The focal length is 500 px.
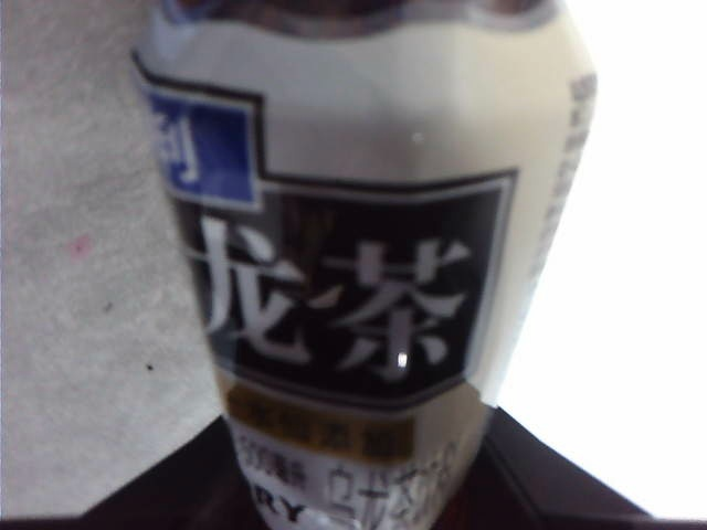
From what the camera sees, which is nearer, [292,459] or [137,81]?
[292,459]

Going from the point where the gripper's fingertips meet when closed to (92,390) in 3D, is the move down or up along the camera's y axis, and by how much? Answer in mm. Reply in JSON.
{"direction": "down", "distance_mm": 38}

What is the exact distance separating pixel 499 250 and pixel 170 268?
19.4 cm

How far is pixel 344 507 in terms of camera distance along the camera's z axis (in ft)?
0.206

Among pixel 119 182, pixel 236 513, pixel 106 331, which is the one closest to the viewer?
pixel 236 513

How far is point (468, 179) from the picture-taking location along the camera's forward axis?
0.363 ft

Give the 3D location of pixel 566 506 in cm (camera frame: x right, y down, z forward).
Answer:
(2.8, 3.3, 6.8)

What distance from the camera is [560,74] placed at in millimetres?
178

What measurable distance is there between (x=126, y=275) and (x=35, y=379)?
2.47 inches

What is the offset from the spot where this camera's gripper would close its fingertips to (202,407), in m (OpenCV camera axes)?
(-0.110, 0.069, 0.218)

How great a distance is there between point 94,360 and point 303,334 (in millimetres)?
250

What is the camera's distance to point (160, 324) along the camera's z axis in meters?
0.286

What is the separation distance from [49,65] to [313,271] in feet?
0.663

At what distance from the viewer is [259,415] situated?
0.064m

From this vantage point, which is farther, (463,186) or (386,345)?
(463,186)

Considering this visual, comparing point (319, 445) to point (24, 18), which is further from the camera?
point (24, 18)

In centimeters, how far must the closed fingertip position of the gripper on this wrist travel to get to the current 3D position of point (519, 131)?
7.7

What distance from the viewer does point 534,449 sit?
0.084m

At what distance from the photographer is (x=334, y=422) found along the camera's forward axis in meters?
0.057

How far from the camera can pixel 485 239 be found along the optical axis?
134 mm

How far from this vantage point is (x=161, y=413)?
0.313m

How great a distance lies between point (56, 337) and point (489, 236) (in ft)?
0.695

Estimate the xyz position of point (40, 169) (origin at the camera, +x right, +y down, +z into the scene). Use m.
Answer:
(-0.132, -0.039, 0.206)

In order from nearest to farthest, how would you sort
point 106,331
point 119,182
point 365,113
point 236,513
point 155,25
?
point 365,113, point 236,513, point 155,25, point 119,182, point 106,331

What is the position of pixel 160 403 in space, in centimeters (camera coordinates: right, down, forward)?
(-12.4, 8.7, 30.9)

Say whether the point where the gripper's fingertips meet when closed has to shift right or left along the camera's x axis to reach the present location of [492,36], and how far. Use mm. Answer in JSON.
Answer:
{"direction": "right", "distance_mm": 36}
